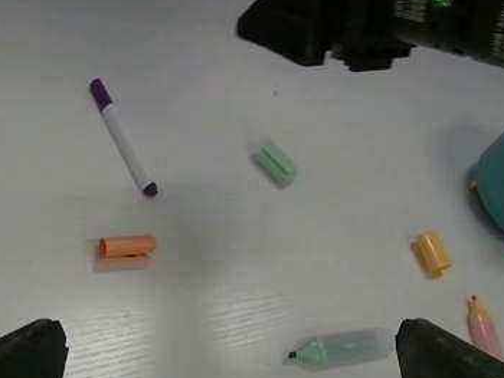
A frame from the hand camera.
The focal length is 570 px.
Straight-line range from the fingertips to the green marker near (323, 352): 0.31 m.
